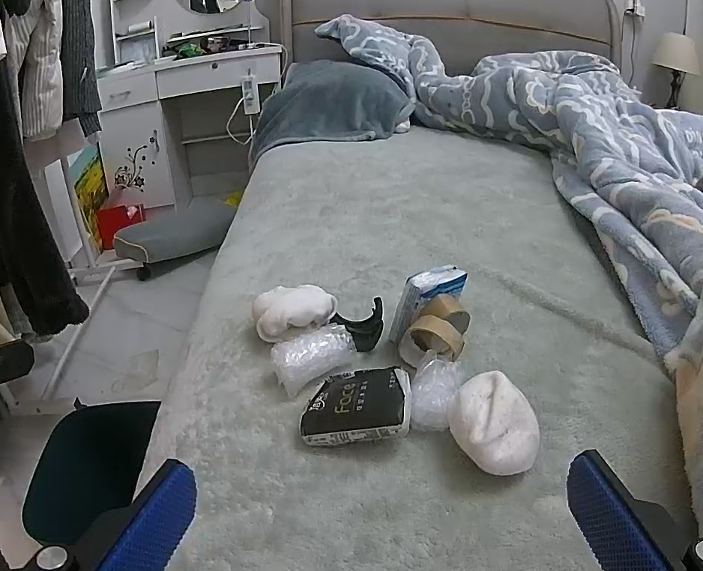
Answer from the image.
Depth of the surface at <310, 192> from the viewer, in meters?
The range from the camera to the surface at <310, 192> is 0.742 meters.
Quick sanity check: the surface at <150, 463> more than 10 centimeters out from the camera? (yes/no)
Yes
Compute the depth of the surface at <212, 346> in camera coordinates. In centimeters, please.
The range from the camera to the surface at <212, 346> is 41.6 centimeters.
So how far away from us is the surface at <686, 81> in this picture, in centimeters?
The range from the camera to the surface at <686, 81> is 183.0 centimeters.
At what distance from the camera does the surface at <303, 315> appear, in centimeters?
The range from the camera to the surface at <303, 315> is 38.3 centimeters.
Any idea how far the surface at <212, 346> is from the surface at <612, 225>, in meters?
The straight-line distance between the surface at <212, 346> and the surface at <612, 225> is 0.483 meters.
